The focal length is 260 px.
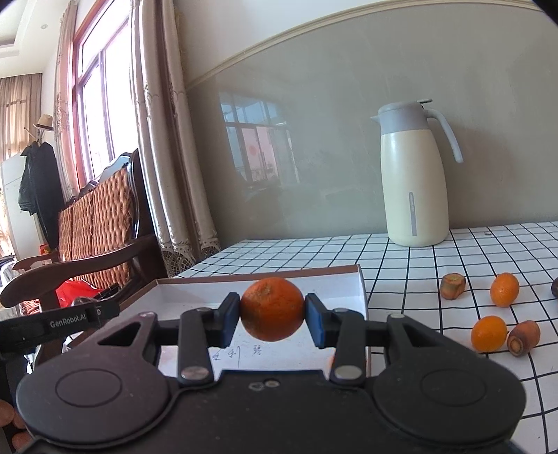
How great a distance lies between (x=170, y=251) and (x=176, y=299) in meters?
0.389

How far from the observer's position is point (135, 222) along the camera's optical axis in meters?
0.810

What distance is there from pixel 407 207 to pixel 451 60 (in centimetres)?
36.8

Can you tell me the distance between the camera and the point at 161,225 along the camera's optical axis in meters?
0.736

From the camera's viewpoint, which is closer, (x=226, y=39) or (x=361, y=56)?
(x=361, y=56)

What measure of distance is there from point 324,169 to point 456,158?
12.33 inches

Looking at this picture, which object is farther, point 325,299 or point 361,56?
point 361,56

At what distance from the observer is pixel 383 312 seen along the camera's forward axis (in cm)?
27.4

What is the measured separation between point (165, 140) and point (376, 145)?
57.3 cm

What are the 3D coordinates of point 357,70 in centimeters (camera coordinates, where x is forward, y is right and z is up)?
(48.5, 19.2, 38.0)

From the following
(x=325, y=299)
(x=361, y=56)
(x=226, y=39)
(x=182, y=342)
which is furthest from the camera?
(x=226, y=39)

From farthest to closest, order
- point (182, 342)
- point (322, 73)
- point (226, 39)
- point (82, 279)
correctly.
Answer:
point (82, 279) > point (226, 39) > point (322, 73) > point (182, 342)

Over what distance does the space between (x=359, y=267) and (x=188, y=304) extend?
0.868ft

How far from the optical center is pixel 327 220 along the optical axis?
63.2cm

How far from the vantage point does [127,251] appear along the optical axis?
0.722 metres

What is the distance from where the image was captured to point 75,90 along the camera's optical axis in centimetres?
138.6

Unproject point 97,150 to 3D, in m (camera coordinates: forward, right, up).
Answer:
(1.445, -1.234, 0.602)

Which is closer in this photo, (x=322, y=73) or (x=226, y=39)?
(x=322, y=73)

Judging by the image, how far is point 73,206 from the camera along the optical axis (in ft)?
4.320

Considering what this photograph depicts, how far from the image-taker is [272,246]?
636 mm

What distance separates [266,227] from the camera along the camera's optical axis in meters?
0.731

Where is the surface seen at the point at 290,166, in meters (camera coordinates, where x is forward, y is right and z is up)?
(0.644, 0.043, 0.178)

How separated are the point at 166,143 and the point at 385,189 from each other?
0.603 meters
